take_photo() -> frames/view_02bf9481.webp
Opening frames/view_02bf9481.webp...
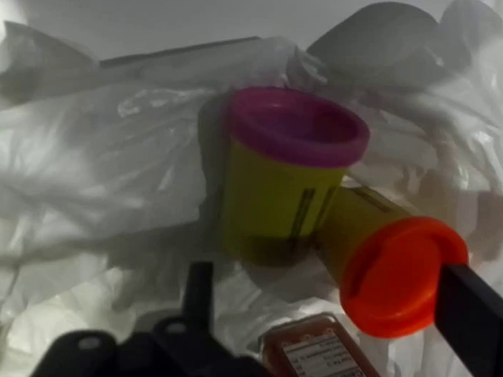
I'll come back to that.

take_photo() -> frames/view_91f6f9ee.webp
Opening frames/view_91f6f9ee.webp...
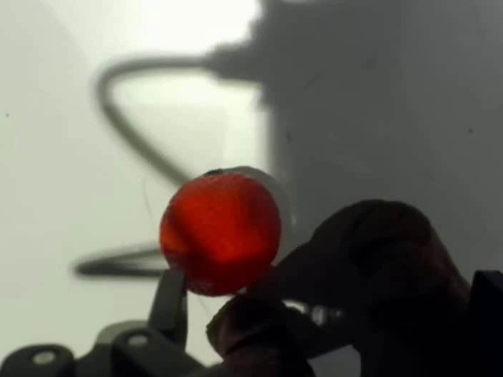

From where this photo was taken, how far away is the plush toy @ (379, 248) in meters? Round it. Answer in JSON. {"result_m": 0.19}
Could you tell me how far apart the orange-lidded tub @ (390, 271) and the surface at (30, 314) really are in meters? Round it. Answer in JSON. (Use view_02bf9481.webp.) {"result_m": 0.14}
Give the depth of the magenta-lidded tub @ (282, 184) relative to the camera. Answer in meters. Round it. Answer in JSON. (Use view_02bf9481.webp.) {"result_m": 0.18}
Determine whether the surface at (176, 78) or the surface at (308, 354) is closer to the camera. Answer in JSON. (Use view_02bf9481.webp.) {"result": "surface at (176, 78)"}
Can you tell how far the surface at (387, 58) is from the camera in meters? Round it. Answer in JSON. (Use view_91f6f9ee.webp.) {"result_m": 0.20}
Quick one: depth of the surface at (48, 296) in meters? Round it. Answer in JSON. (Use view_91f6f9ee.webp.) {"result_m": 0.24}
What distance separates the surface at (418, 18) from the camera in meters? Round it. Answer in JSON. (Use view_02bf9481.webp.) {"result_m": 0.22}
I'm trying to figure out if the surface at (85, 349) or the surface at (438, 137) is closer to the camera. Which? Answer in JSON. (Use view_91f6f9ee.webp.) {"result": "surface at (438, 137)"}
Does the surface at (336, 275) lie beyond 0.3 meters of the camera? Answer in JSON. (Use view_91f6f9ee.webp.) {"result": false}
